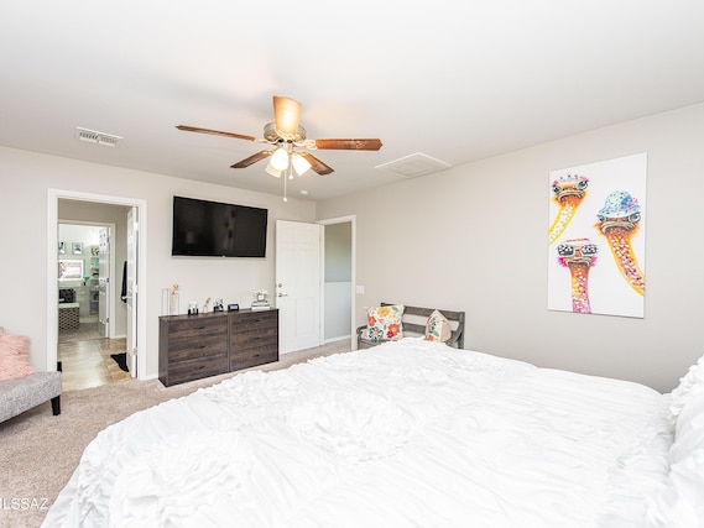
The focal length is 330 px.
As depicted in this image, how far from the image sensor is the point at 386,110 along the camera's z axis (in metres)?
2.39

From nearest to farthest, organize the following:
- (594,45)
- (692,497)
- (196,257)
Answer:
1. (692,497)
2. (594,45)
3. (196,257)

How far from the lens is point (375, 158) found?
11.1ft

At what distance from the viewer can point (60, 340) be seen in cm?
548

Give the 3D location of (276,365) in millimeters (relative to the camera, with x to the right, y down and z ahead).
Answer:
(-1032, 1372, 4415)

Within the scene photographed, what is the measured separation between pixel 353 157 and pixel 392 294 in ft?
6.07

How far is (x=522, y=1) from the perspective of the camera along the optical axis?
4.81 ft

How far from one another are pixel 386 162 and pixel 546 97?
1.53 m

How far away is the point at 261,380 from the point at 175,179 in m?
3.34

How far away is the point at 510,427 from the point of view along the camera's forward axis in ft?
4.24

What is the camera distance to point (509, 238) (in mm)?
3285

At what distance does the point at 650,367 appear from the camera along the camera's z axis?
257cm

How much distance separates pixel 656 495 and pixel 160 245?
4446mm

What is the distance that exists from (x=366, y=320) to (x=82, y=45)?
3.92 metres

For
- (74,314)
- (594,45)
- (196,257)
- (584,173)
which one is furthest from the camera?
(74,314)

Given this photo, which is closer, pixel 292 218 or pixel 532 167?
pixel 532 167

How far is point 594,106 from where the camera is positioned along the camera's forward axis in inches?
94.6

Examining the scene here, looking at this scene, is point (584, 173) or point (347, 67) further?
point (584, 173)

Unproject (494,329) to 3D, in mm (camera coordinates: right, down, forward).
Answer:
(1413, 657, 3377)

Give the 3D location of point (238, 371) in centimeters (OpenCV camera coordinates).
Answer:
(-145, 136, 410)

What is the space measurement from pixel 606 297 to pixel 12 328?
5345 mm

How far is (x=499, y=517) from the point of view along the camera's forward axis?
840 mm

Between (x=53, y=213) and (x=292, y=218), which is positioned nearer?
(x=53, y=213)
